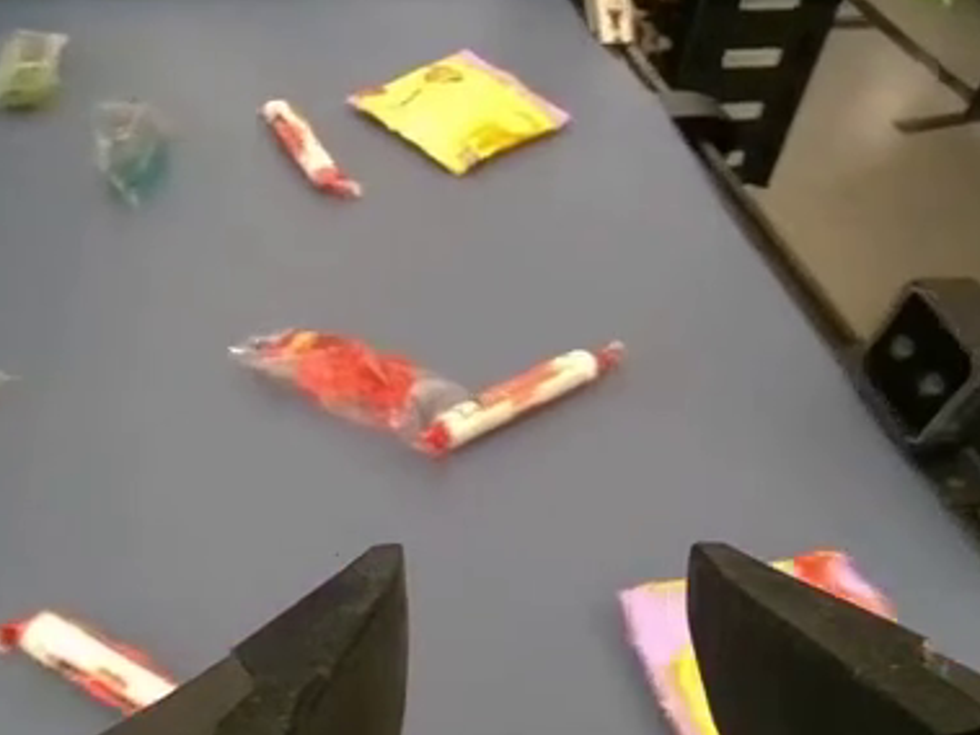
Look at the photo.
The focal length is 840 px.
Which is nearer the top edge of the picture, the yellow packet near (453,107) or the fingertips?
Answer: The yellow packet near (453,107) is closer to the top edge than the fingertips.
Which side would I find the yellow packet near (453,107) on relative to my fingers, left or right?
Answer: Left, as far as I can tell.
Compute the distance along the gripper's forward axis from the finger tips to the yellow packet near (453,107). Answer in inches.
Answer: Roughly 14.1 inches ahead of the tips.
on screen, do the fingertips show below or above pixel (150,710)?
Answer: In the frame, the fingertips are above pixel (150,710).
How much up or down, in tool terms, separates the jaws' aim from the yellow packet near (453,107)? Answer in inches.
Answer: 2.9 inches up relative to the gripper axis.
